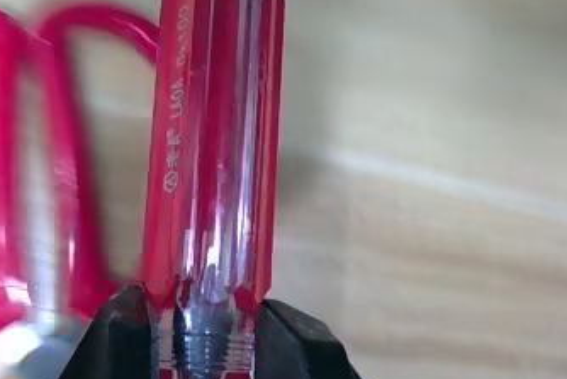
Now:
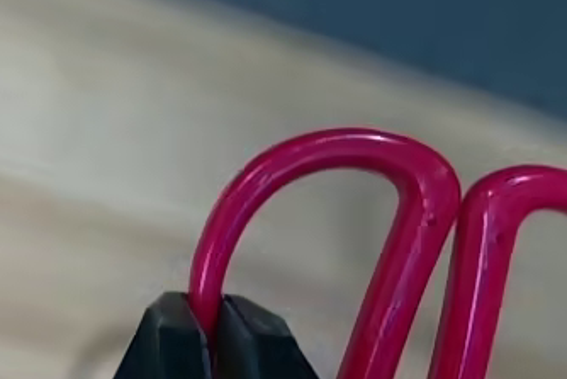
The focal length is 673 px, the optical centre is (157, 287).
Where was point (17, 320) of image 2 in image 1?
out of view
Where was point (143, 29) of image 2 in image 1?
out of view
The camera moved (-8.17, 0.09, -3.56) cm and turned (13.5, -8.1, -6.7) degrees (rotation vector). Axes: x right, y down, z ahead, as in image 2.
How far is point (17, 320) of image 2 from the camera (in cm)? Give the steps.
Same point in image 1: out of view, so can't triangulate
Depth by eye ≈ 20.2 cm
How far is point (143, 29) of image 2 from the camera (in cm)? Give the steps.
Same point in image 1: out of view, so can't triangulate
Depth by eye ≈ 25.4 cm
